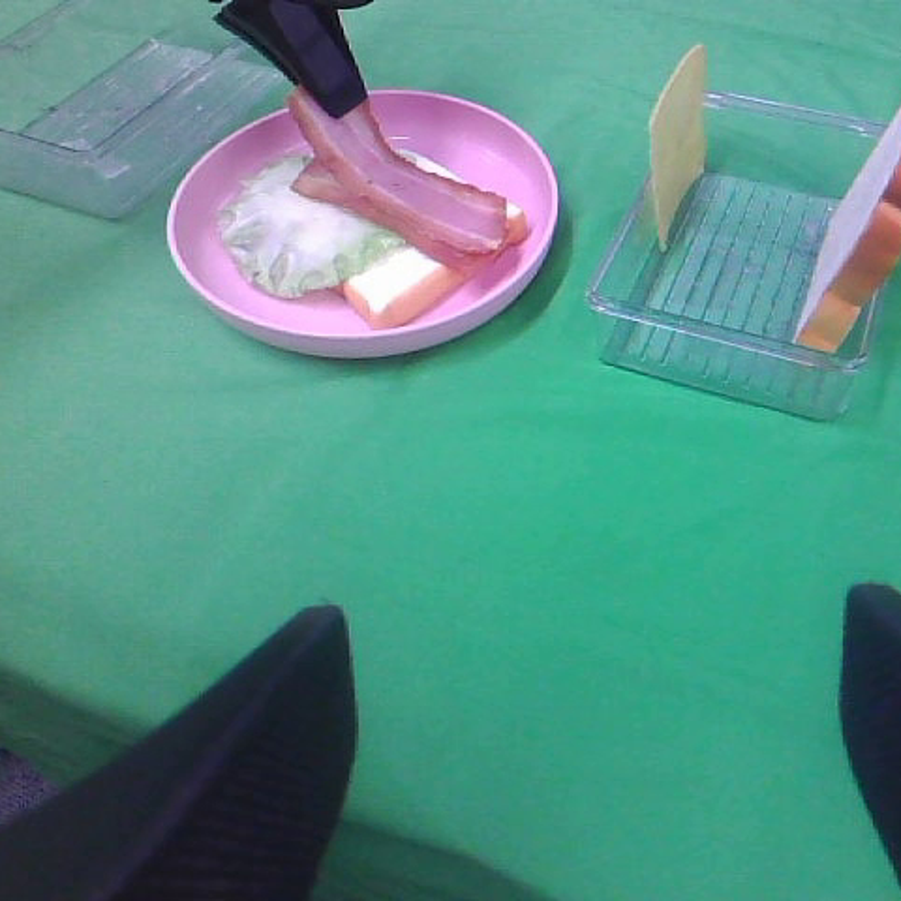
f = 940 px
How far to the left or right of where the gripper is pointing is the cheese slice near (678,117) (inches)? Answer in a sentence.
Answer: With respect to the gripper tips, the lateral displacement of the cheese slice near (678,117) is 2.4in to the right.
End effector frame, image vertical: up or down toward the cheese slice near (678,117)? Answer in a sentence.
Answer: In the camera picture, the vertical way to aim at the cheese slice near (678,117) is up.
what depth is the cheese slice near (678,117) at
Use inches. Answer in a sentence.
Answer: The camera is separated from the cheese slice near (678,117) by 20.3in.
